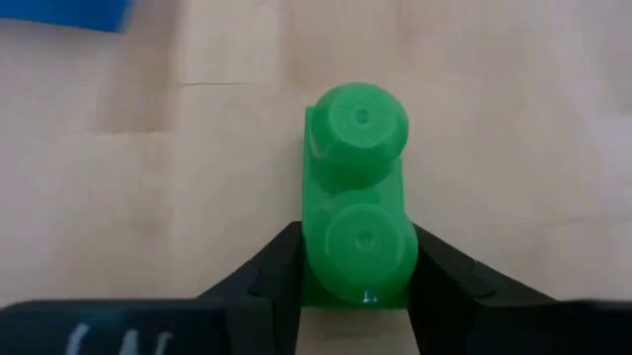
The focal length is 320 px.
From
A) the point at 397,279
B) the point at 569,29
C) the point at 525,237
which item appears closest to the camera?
the point at 397,279

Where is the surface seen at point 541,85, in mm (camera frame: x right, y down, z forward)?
(105, -45, 149)

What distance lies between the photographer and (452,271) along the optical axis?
0.223 ft

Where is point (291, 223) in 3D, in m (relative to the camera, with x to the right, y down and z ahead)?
(-0.008, 0.014, 0.104)

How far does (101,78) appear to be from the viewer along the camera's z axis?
0.13m

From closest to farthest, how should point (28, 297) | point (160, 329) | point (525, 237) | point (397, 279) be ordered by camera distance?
point (160, 329)
point (397, 279)
point (28, 297)
point (525, 237)

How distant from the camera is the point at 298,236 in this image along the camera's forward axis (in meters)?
0.09

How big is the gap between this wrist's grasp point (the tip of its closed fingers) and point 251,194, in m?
0.04

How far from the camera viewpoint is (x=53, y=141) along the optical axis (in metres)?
0.12

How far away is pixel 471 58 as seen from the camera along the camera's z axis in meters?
0.15

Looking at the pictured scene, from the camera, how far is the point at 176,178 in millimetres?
116

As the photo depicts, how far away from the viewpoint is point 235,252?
11.0 cm

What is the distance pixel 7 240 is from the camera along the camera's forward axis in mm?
104

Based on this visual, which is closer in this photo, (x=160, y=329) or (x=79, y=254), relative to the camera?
(x=160, y=329)

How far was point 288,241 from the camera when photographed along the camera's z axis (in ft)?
0.28

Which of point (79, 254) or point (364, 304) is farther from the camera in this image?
point (79, 254)

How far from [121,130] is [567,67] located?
0.665 feet

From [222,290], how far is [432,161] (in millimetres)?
98

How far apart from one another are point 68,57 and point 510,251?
19.1 centimetres

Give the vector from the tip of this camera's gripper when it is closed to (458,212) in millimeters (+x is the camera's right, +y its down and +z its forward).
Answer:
(44, -6, 14)

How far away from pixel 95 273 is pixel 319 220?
0.260 feet

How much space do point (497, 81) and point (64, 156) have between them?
7.17 inches

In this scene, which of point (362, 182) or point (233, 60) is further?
point (233, 60)

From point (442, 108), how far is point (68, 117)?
0.494 ft

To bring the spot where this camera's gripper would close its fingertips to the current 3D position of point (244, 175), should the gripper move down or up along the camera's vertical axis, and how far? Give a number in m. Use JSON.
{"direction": "up", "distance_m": 0.020}

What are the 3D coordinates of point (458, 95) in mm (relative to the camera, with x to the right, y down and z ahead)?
(63, -38, 142)

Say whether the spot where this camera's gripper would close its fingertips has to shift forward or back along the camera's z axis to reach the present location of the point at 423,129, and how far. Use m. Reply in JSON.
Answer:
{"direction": "forward", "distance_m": 0.025}
